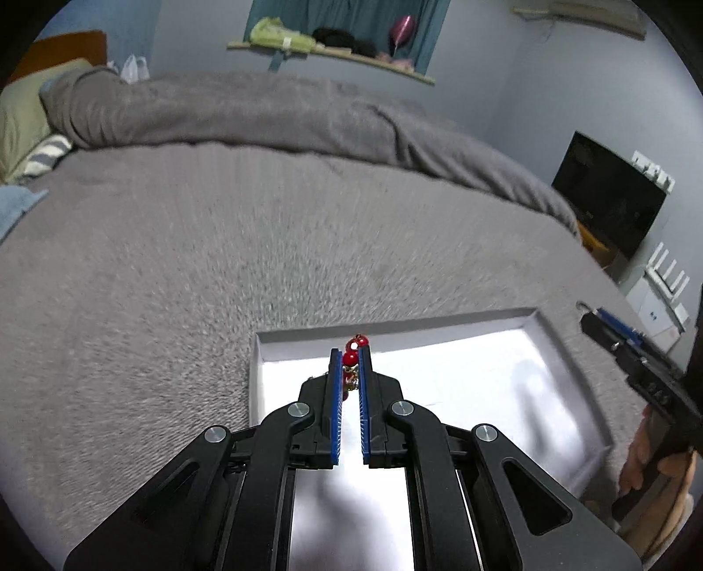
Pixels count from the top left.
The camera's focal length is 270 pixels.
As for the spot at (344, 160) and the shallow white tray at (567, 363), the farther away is the spot at (344, 160).
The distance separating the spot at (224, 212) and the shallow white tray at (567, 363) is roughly 0.449 meters.
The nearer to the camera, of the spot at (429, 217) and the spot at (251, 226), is the spot at (251, 226).
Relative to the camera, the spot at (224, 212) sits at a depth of 0.319 meters.
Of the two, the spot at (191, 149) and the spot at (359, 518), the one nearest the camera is the spot at (359, 518).
